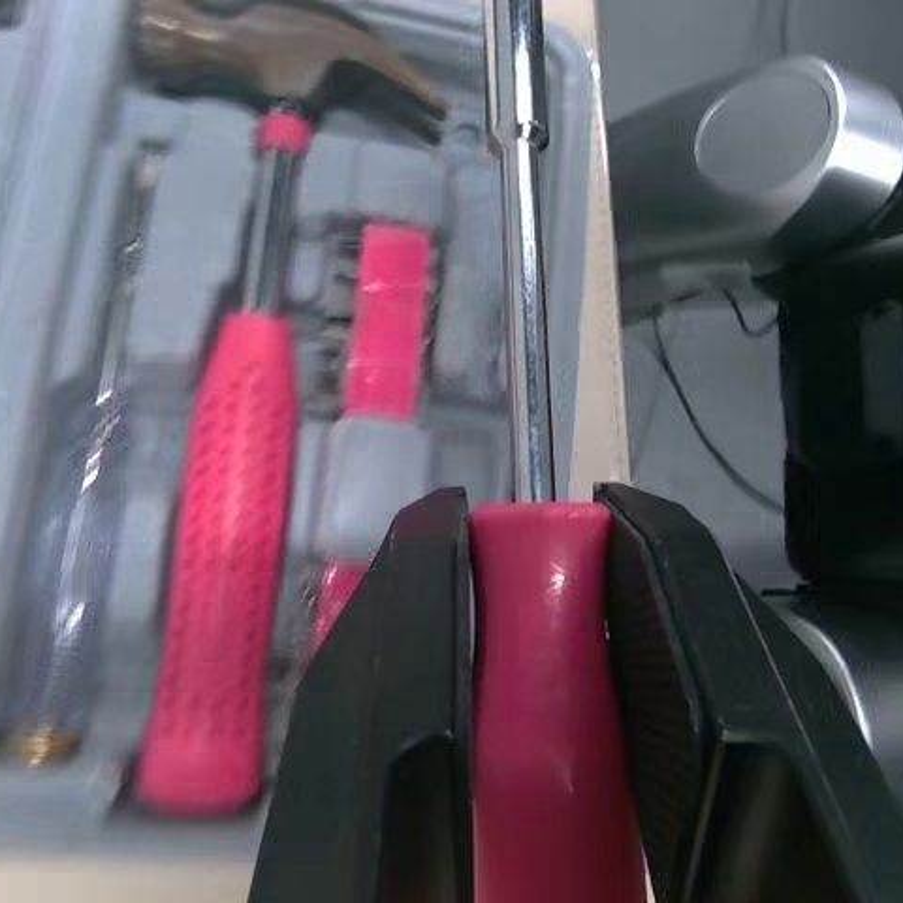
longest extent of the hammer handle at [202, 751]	4 inches
